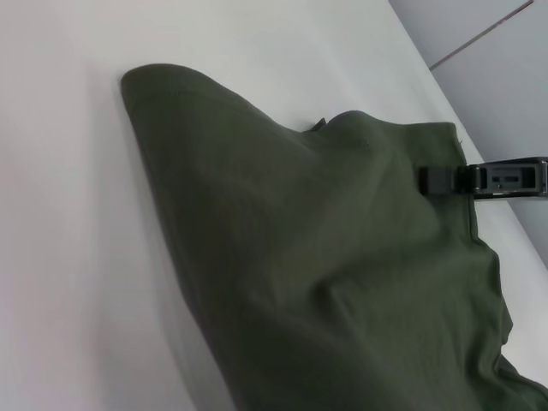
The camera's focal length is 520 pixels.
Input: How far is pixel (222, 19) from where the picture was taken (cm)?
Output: 35.2 centimetres.
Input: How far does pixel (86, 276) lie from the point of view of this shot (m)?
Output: 0.191 metres.
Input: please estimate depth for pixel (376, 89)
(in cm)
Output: 52.1 centimetres.
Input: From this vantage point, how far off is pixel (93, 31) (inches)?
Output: 10.0 inches.
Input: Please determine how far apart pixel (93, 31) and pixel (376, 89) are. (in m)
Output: 0.330 metres.
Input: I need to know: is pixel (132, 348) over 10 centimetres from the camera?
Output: Yes.
